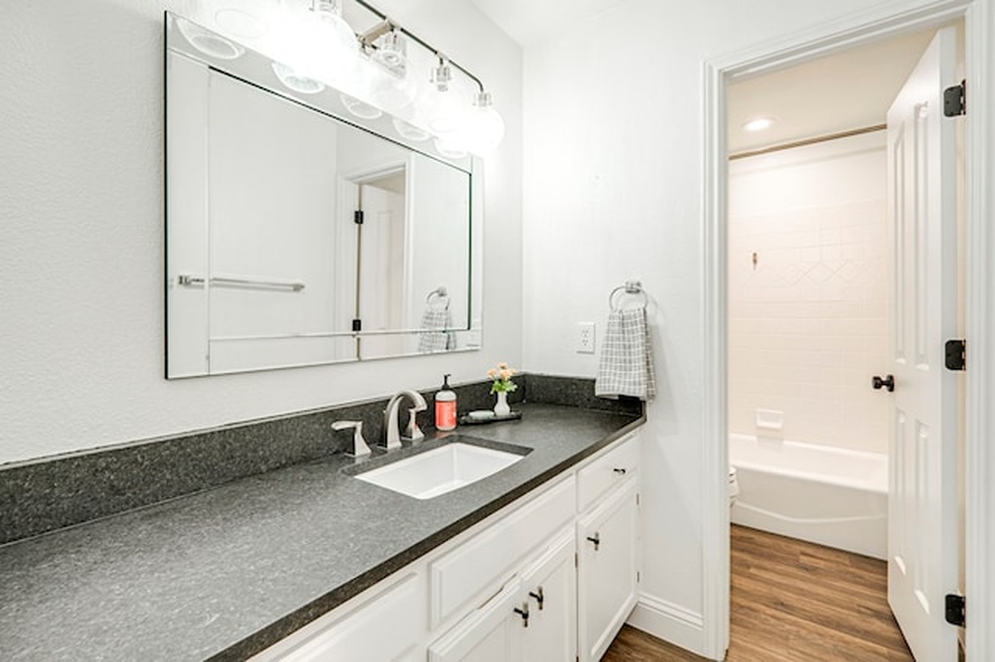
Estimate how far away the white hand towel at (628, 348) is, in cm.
175.8
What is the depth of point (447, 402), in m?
1.589
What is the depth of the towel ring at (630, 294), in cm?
183.2
